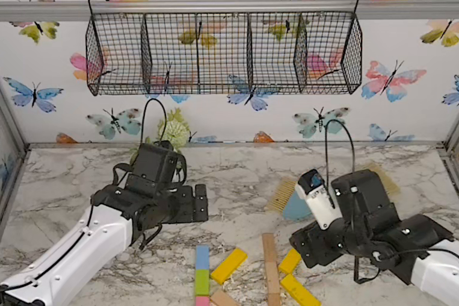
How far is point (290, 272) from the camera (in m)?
0.98
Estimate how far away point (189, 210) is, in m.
0.79
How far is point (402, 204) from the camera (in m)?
1.11
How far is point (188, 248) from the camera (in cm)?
103.2
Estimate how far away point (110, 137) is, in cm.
126.1
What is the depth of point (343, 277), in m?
0.98
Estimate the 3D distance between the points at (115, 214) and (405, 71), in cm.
83.8
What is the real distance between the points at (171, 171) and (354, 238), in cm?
29.1
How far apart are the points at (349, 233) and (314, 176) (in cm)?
10.5
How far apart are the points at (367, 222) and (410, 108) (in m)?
0.68
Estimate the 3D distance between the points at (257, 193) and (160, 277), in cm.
32.2
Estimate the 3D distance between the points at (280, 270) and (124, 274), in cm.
33.9
